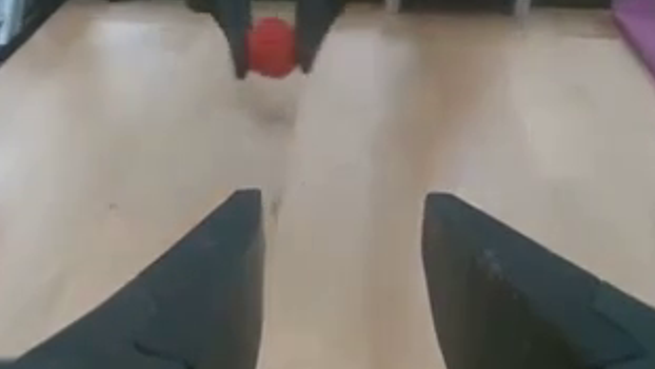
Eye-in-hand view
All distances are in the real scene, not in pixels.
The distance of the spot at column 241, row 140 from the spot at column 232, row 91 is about 6.1 cm.
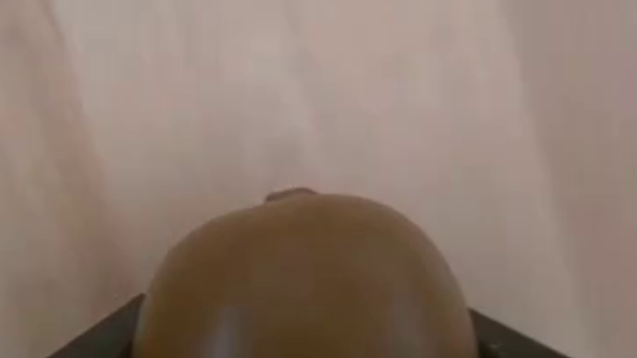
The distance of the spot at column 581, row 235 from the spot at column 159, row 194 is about 9.7 cm.
